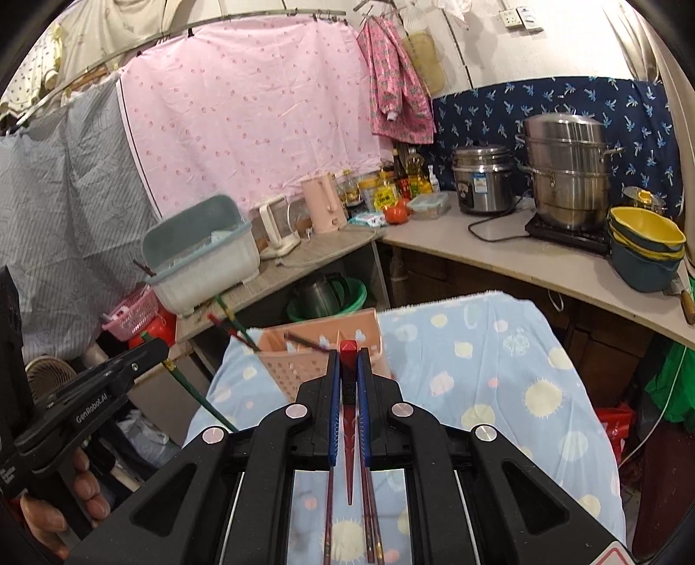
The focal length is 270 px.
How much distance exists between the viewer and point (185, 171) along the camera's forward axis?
0.837 meters

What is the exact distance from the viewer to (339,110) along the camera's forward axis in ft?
3.641

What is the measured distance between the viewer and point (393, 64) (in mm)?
922

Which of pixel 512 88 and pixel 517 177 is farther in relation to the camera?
pixel 517 177

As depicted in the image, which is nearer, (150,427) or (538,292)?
(538,292)

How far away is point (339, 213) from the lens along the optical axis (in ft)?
3.573

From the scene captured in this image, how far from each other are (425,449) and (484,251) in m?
0.735

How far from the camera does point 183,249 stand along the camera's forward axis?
89.3 centimetres

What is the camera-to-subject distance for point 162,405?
28.82 inches

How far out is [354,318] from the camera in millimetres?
395

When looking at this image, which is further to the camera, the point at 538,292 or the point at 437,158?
the point at 437,158

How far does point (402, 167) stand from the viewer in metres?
1.204

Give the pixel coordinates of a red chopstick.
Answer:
(349, 428)

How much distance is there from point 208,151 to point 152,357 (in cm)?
99.7

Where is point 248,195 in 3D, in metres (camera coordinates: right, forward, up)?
(-0.414, 0.997, 0.396)

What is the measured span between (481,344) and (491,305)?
104 mm

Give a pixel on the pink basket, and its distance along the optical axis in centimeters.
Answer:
[304, 370], 37.5 centimeters

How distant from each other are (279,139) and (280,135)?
0.018 m

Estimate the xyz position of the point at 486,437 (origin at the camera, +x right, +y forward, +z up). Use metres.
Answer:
(0.039, 0.062, -0.042)
